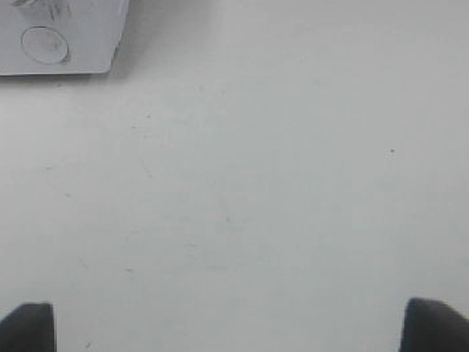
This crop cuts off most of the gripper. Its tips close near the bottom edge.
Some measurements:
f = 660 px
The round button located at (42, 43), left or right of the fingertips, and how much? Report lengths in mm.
left: 132
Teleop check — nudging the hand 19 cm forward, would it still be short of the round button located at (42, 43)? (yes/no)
yes
